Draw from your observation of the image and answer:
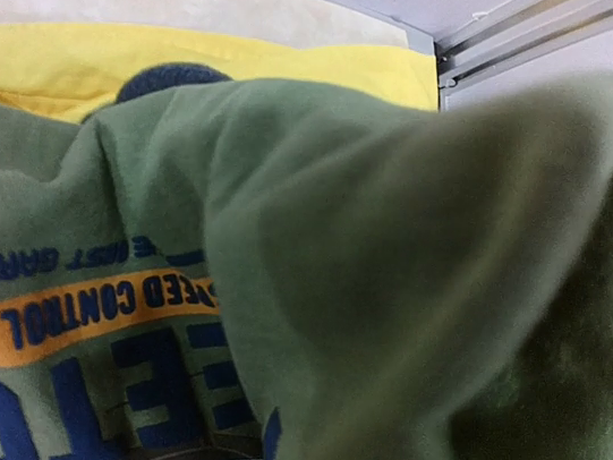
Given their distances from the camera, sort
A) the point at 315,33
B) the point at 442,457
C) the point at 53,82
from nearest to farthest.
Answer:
the point at 442,457
the point at 53,82
the point at 315,33

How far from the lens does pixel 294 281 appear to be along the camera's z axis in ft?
0.201

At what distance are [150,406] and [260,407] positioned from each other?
0.085ft

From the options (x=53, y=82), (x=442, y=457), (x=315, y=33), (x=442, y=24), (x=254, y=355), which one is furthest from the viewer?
(x=442, y=24)

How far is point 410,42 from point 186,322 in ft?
0.752

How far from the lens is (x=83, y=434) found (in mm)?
61

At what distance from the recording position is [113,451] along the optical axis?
6.4cm

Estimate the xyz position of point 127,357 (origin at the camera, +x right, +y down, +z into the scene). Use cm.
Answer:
(-3.8, 2.7, 7.3)

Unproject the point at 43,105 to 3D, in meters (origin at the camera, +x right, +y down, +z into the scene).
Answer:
(-0.100, -0.048, 0.119)

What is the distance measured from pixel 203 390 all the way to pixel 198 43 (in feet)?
0.461

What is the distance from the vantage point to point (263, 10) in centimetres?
17.3

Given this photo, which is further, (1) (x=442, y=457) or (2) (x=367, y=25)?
(2) (x=367, y=25)

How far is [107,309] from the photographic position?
74mm

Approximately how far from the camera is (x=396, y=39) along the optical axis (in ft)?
0.684

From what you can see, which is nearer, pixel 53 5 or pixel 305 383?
pixel 305 383

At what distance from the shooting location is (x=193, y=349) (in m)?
0.080

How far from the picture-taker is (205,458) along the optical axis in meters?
0.075

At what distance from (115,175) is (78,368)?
45 mm

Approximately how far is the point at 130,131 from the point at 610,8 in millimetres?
234

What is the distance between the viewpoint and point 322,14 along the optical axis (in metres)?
0.188

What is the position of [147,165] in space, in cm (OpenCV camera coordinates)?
(-3.6, -1.5, 8.3)

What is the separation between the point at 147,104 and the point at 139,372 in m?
0.065

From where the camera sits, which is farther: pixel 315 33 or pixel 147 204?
pixel 315 33
